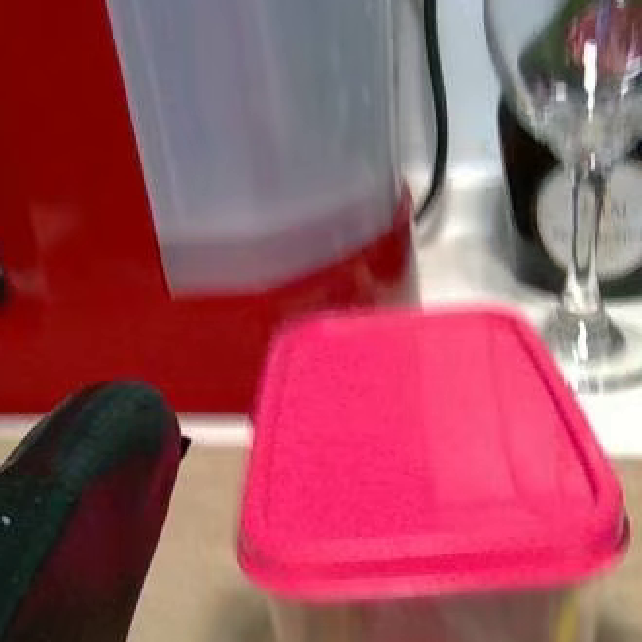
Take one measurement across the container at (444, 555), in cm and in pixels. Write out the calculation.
Actual size ≈ 5.8 cm
Opposite edges: (240, 555), (621, 555)
Apparent size = 621 - 240 = 381 px
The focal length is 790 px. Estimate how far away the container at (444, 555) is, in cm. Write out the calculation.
Distance = focal length · actual size / apparent size = 790 · 5.8 / 381 = 12.0 cm
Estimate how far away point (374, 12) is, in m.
0.27
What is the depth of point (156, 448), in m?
0.09
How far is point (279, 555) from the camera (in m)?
0.12
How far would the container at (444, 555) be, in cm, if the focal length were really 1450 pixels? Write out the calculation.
Distance = focal length · actual size / apparent size = 1450 · 5.8 / 381 = 22.1 cm
